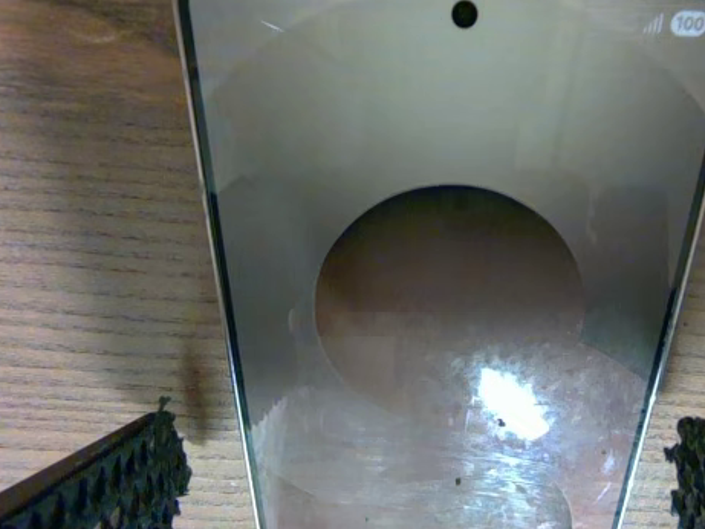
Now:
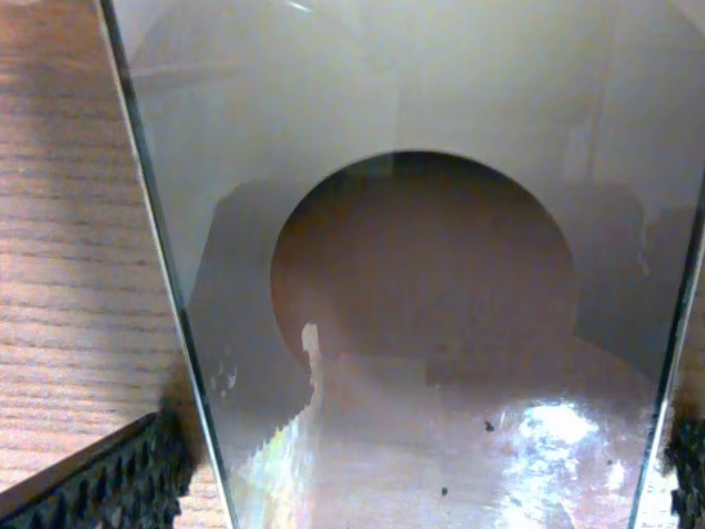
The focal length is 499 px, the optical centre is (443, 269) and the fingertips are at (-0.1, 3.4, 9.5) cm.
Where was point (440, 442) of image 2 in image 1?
[456, 437]
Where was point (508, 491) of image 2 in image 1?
[514, 480]
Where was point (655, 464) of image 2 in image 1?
[642, 453]
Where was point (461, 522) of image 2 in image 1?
[471, 508]
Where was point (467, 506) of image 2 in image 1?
[476, 494]
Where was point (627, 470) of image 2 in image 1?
[618, 459]
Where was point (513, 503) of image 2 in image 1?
[518, 490]
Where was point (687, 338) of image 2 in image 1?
[672, 344]
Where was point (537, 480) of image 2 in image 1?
[540, 470]
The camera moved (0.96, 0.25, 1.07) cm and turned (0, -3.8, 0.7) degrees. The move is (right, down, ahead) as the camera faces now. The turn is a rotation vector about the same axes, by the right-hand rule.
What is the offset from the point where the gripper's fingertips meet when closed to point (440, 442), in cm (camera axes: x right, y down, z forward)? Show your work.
In image 1: (456, 437)
Lens distortion: small
Corrected for the turn = (456, 437) rotated by (0, 3.8, -0.7) degrees = (491, 437)
Parallax in x = 491 - 440 = 51 px
Pixels from centre = 491 - 443 = 48 px
Depth = (focal length · move right - pixels from centre · move ahead) / parallax = (499 · 0.96 - 48 · 1.07) / 51 = (479.04 - 51.36) / 51 = 427.68 / 51 = 8.4 cm
Right of the camera = (x - centre x) · depth / focal length = (440 - 443) · 8.4 / 499 = -0.1 cm
Down from the camera = (y - centre y) · depth / focal length = (442 - 269) · 8.4 / 499 = 2.9 cm
From the fingertips = (right, down, depth) - fingertips = (-0.1, 2.9, 8.4) - (-0.1, 3.4, 9.5) = (0.0, -0.5, -1.1) cm
Would the fingertips close on that exact spot? yes
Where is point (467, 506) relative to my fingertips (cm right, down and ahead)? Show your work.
In image 1: (476, 494)
Lens distortion: small
Corrected for the turn = (476, 494) rotated by (0, 3.8, -0.7) degrees = (512, 495)
Parallax in x = 512 - 467 = 45 px
Pixels from centre = 512 - 443 = 69 px
Depth = (focal length · move right - pixels from centre · move ahead) / parallax = (499 · 0.96 - 69 · 1.07) / 45 = (479.04 - 73.83) / 45 = 405.21 / 45 = 9.0 cm
Right of the camera = (x - centre x) · depth / focal length = (467 - 443) · 9.0 / 499 = 0.4 cm
Down from the camera = (y - centre y) · depth / focal length = (506 - 269) · 9.0 / 499 = 4.3 cm
From the fingertips = (right, down, depth) - fingertips = (0.4, 4.3, 9.0) - (-0.1, 3.4, 9.5) = (0.5, 0.9, -0.5) cm
Would the fingertips close on that exact spot? yes
